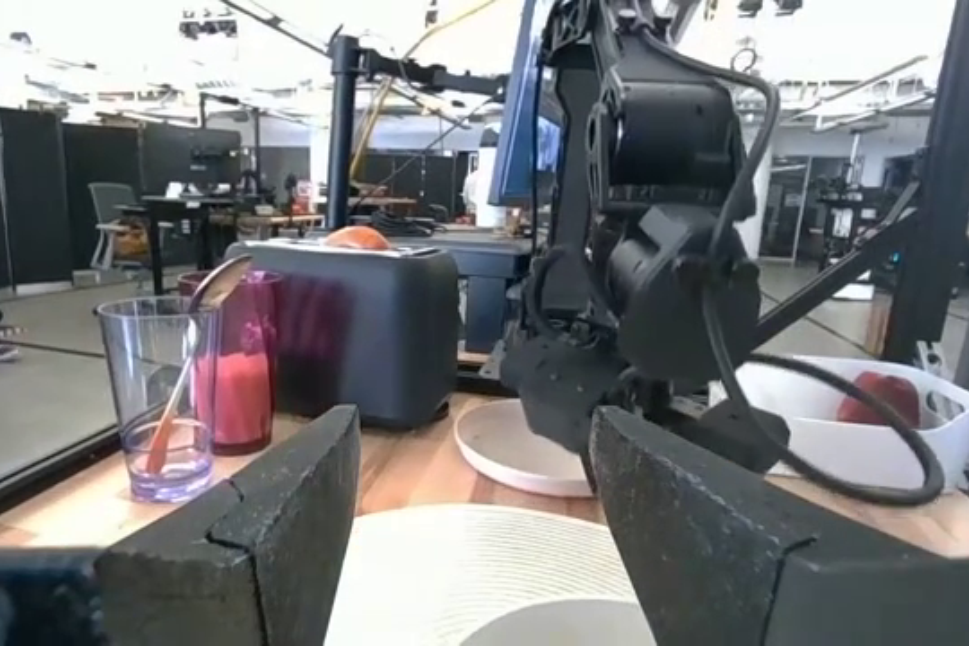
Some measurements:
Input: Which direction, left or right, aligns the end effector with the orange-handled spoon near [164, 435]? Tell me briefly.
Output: For the orange-handled spoon near [164, 435], it's left.
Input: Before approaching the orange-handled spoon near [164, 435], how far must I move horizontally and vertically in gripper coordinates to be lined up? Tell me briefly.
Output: Move 20.9 cm left and 17.1 cm down.
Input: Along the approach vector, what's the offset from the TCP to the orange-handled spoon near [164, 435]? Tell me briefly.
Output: 28.8 cm ahead.
